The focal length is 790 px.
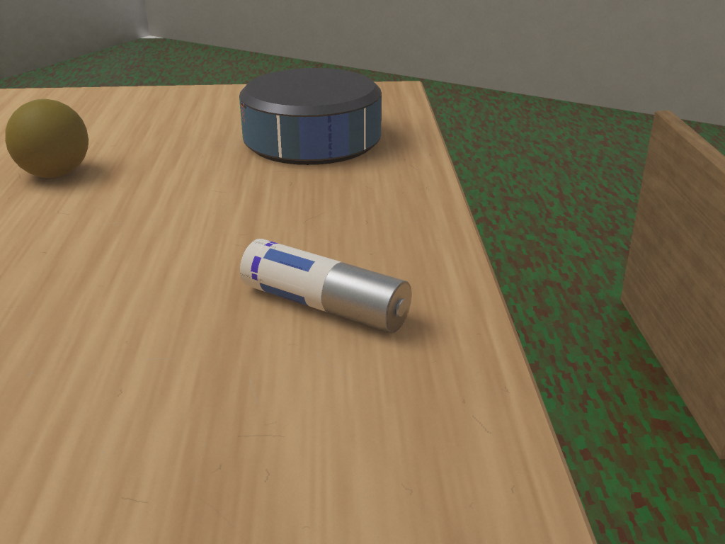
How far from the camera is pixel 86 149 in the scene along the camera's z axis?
0.44 meters

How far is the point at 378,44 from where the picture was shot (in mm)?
3941

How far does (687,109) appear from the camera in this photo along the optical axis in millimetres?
3327

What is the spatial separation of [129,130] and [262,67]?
3.71m

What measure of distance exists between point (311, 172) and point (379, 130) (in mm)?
56

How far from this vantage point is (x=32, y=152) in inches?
16.49

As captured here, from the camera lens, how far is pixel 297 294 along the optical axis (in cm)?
31.7

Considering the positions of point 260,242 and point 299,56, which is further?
point 299,56

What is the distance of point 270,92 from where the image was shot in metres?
0.46

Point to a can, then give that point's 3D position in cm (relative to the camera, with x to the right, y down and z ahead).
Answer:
[311, 115], at (-2.8, -8.7, 44.0)

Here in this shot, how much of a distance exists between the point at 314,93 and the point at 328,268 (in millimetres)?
182

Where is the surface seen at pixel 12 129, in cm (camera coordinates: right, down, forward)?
(-18.5, -7.5, 41.9)

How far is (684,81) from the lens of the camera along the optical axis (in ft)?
10.78

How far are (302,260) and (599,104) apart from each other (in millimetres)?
3443

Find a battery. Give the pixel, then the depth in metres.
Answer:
[327,285], 0.309 metres

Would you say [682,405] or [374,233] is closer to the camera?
[374,233]

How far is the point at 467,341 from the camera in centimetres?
30.4

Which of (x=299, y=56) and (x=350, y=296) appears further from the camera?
(x=299, y=56)

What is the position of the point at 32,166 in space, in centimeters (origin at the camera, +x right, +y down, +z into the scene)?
(-17.6, -5.6, 42.5)
